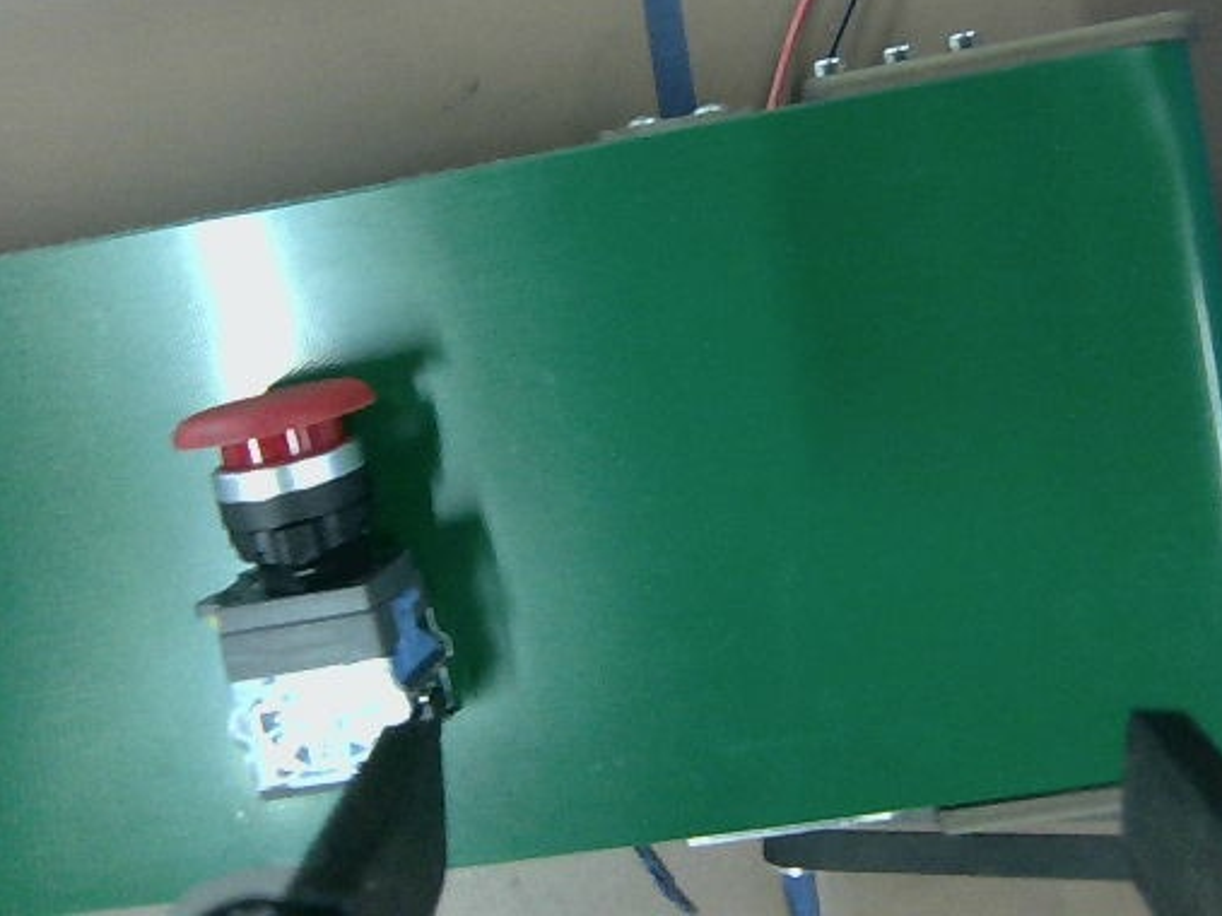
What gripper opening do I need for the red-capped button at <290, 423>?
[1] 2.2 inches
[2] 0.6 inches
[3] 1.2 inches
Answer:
[2] 0.6 inches
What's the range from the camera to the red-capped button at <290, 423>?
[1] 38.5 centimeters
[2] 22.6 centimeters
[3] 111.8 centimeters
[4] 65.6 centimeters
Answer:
[2] 22.6 centimeters
